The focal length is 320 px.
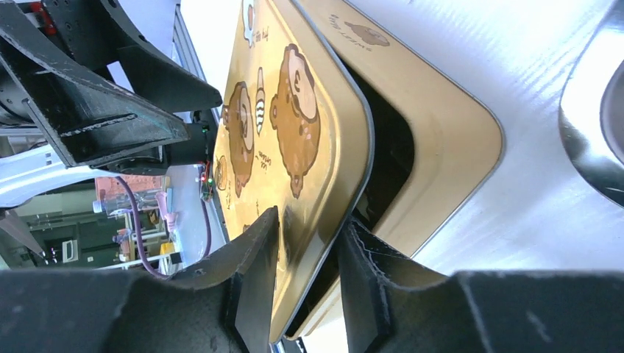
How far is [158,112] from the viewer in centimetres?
20.8

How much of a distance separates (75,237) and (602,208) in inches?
193.33

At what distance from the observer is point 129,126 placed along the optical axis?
0.699 ft

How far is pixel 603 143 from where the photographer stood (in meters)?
0.104

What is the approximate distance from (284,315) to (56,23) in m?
0.243

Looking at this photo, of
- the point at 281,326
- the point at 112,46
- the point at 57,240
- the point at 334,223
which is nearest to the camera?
the point at 334,223

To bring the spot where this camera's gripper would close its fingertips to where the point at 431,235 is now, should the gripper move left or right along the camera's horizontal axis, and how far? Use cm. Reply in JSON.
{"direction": "right", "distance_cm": 6.3}

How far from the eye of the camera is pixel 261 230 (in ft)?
0.365

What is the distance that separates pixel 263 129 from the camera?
175mm

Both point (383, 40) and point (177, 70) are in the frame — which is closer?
point (383, 40)

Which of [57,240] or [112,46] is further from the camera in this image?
[57,240]

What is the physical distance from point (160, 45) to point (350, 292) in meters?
0.717

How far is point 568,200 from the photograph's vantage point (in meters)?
0.120

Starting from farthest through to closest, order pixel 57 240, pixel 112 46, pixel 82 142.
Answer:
pixel 57 240 > pixel 112 46 > pixel 82 142

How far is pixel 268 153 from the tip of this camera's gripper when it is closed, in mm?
40

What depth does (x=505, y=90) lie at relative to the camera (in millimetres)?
135

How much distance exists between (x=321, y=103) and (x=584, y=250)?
11.2 centimetres

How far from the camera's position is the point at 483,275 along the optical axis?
0.034 metres

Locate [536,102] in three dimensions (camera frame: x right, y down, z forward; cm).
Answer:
(9.0, -3.0, 12.6)

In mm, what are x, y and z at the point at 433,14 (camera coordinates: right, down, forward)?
(62, -82, 159)

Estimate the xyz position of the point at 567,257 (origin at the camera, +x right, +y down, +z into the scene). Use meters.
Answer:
(0.100, 0.031, 0.122)

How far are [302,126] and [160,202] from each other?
0.840 meters

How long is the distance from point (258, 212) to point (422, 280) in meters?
0.127

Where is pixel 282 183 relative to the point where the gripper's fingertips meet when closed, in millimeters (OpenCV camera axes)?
(-11, -14, -1)

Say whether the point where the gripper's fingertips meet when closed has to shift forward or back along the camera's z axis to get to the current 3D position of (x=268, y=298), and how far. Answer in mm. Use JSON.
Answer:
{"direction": "back", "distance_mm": 38}

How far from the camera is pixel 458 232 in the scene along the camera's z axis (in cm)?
16.0

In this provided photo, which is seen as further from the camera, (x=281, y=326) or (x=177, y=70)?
(x=177, y=70)
